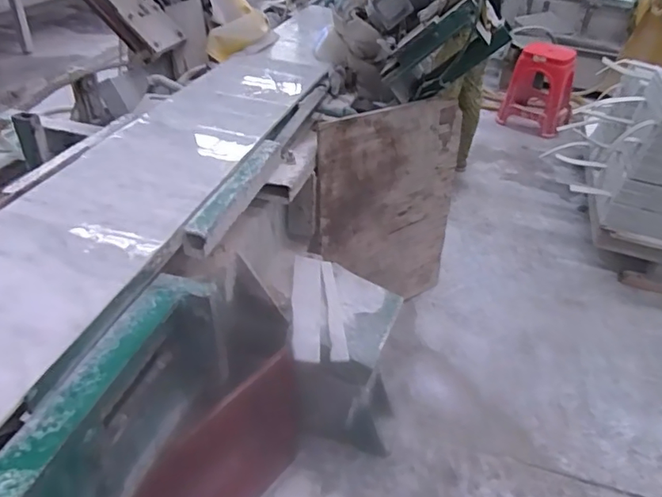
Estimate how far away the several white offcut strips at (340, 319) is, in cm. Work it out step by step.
Edge pixels: (316, 256), (316, 365)
Real span: about 27.5 cm
Span in pixels = 365 - 256 = 109 px
Focal length: about 520 px
Depth = focal length * real span / span in pixels = 520 * 27.5 / 109 = 131.2 cm
